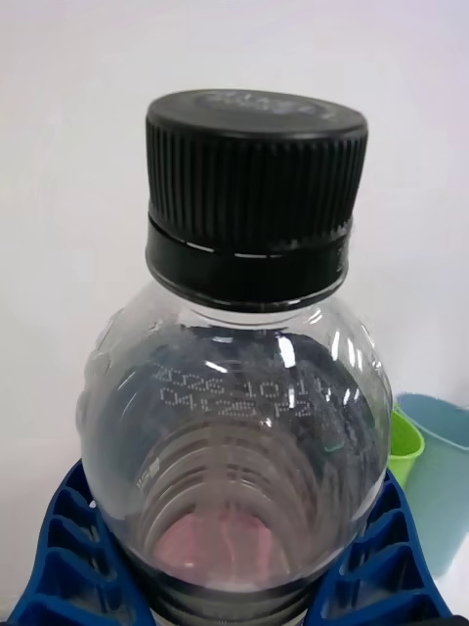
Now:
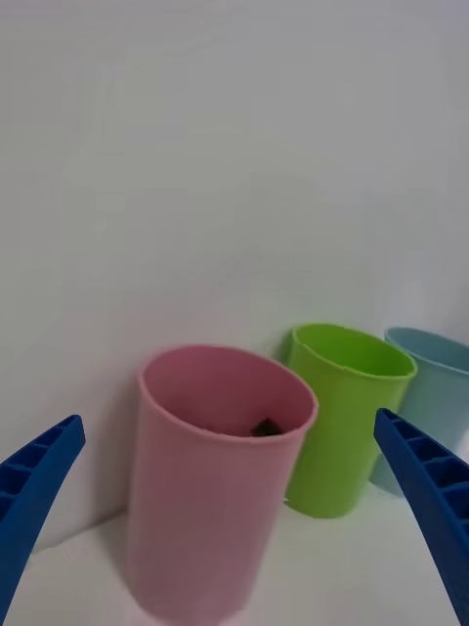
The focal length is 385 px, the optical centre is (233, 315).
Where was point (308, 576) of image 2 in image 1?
out of view
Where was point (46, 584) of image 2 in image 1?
out of view
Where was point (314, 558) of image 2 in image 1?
out of view
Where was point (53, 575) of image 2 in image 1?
out of view
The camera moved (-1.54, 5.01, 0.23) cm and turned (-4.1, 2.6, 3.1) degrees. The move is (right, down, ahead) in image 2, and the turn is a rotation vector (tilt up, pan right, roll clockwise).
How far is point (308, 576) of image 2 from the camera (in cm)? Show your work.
Same point in image 1: out of view, so can't triangulate
Depth ≈ 43.1 cm
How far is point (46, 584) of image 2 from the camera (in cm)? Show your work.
Same point in image 1: out of view, so can't triangulate
Depth ≈ 37.1 cm
